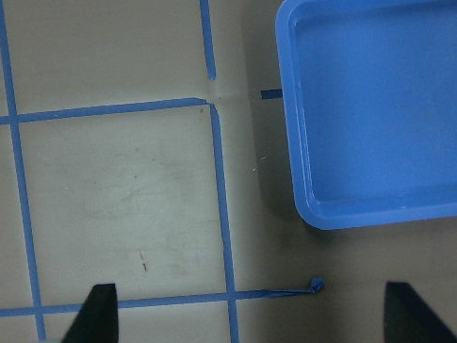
### To grab the tray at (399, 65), do I steer left or right? Return JSON.
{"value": "right"}

### How far ahead along the tool axis is the tray from the TCP in cm? Return JSON.
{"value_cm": 35.3}

